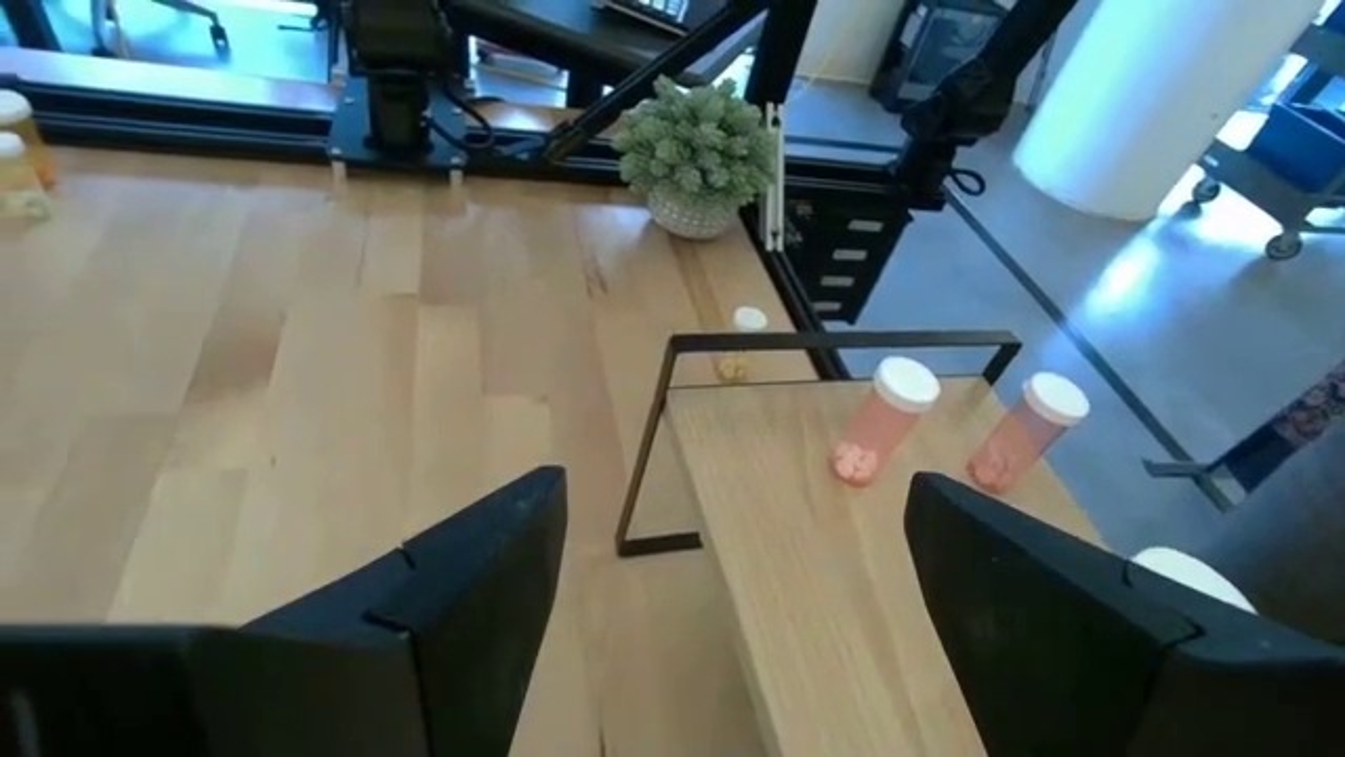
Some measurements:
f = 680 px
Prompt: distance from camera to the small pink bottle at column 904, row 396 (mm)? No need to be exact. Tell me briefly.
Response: Maybe 293 millimetres.

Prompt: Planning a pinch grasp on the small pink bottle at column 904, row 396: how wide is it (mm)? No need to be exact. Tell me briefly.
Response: Somewhere near 23 millimetres.

